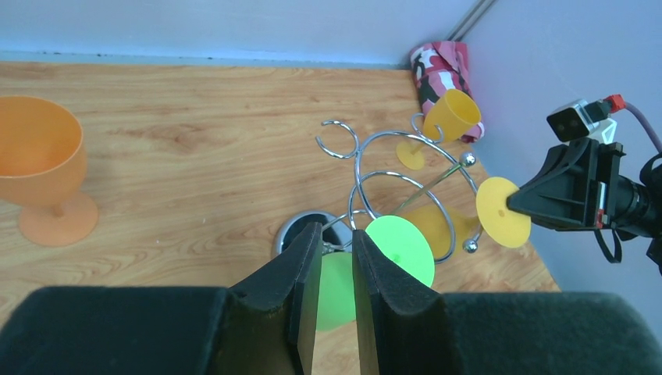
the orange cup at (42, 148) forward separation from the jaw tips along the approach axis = 15.7 cm.
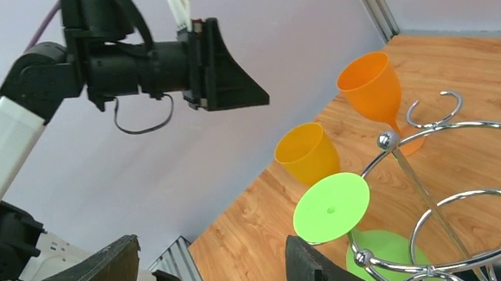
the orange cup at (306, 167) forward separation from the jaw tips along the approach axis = 30.6 cm.
